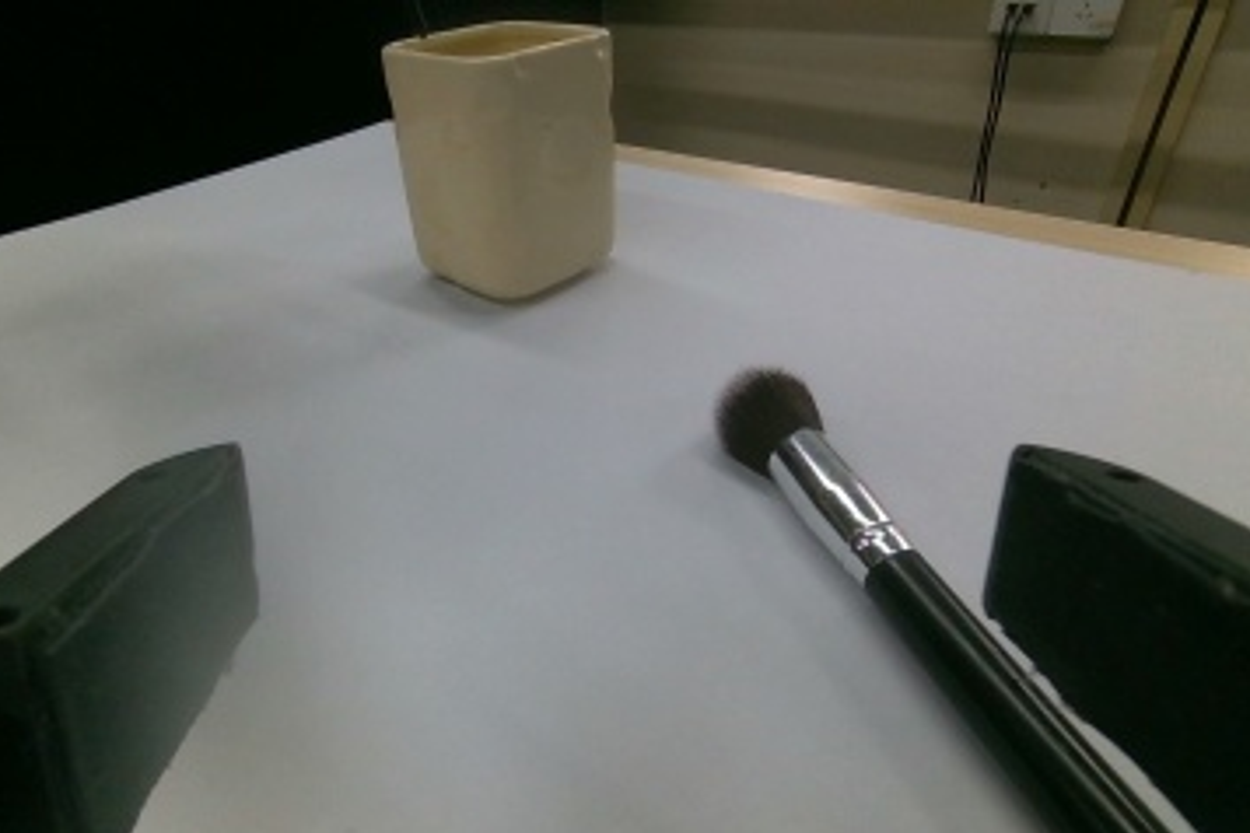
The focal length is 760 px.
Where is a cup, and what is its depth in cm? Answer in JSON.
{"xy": [502, 85], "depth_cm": 29.7}
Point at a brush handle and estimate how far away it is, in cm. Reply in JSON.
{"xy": [1052, 761], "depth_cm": 14.6}
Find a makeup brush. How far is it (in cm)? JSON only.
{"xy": [768, 418], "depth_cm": 23.2}
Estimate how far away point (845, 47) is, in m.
1.359
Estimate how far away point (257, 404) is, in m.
0.302
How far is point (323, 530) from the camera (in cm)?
23.7
